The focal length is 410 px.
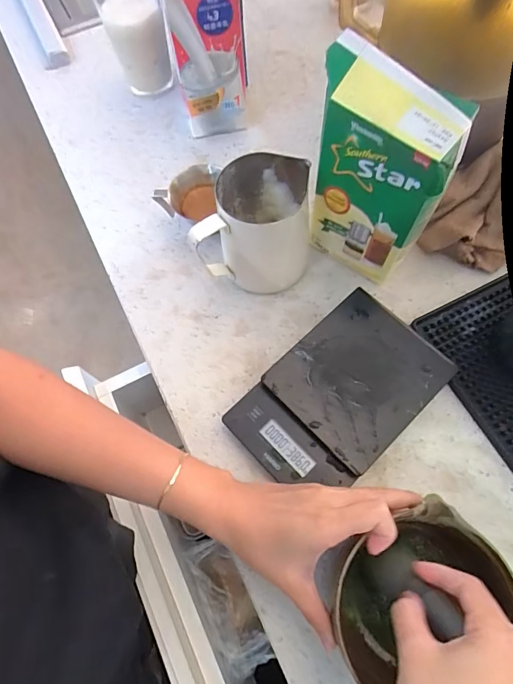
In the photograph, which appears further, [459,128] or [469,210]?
[469,210]

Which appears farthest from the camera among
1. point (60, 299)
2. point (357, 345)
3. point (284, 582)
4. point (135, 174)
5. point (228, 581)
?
point (60, 299)

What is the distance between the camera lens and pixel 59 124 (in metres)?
0.538

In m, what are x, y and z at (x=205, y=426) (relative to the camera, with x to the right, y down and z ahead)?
(-0.048, 0.079, 0.387)

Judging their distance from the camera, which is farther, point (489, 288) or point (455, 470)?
point (489, 288)

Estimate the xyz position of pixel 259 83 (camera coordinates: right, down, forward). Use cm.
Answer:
(0.4, -36.1, 57.2)

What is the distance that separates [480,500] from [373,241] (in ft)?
0.815

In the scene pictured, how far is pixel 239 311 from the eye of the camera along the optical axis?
0.429 meters

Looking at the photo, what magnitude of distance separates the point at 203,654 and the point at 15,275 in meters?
1.410

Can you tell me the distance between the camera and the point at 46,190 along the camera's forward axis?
4.676 feet

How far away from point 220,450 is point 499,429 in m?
0.255

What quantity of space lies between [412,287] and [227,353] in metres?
0.207

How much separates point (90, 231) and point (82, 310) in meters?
0.921

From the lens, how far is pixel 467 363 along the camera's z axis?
1.292 feet

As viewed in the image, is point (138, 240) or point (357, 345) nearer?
point (357, 345)

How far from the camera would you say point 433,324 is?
41.1cm

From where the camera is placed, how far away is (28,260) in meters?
1.442

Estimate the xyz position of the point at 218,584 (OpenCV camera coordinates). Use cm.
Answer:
(-4.1, 26.0, 44.1)

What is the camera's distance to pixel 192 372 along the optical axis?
0.408 m

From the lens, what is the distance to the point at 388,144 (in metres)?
0.306

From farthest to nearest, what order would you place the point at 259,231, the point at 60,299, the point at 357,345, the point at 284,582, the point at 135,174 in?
the point at 60,299
the point at 135,174
the point at 357,345
the point at 259,231
the point at 284,582

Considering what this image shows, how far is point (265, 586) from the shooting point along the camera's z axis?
0.335m

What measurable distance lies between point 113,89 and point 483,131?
45.7 cm
